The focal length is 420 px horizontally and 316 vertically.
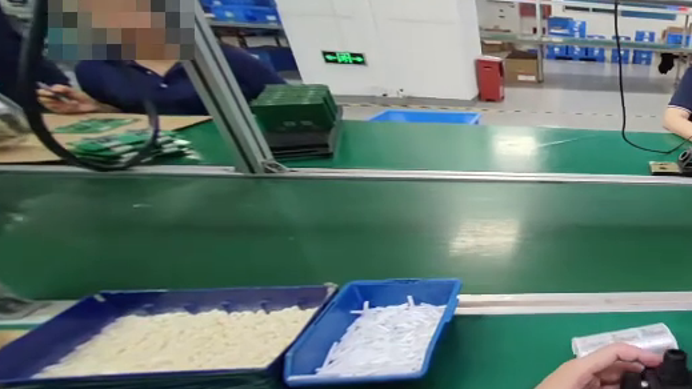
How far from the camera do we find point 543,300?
524mm

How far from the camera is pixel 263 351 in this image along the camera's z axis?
574mm

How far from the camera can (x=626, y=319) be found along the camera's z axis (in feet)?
1.445

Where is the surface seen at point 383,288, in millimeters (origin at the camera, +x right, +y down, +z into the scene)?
(33, 149, 587)

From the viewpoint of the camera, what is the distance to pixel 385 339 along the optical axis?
20.94 inches

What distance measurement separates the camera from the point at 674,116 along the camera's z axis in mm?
1008

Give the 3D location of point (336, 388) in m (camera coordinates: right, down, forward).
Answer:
(-0.009, 0.244, 0.497)

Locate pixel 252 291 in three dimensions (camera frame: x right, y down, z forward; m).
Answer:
(-0.089, 0.143, 0.635)

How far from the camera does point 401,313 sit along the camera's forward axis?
21.83 inches

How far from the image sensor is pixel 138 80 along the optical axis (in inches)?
71.70

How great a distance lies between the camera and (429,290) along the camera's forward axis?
1.833 ft

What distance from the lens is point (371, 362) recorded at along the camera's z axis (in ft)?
1.642
